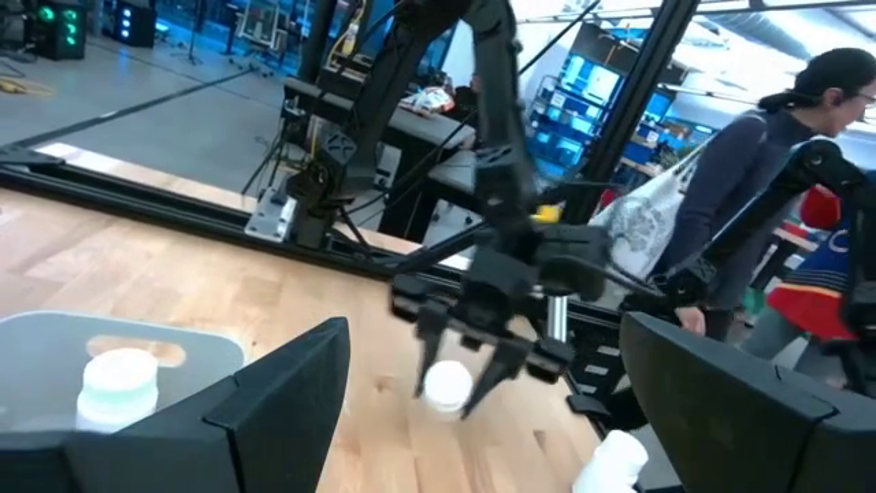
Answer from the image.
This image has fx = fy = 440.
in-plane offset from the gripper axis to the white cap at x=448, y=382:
left 1cm and down 18cm
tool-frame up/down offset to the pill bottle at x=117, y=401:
down 11cm
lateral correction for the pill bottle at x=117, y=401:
left
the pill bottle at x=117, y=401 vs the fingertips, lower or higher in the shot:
lower
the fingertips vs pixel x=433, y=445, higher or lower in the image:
higher
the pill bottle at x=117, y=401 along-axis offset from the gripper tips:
11cm
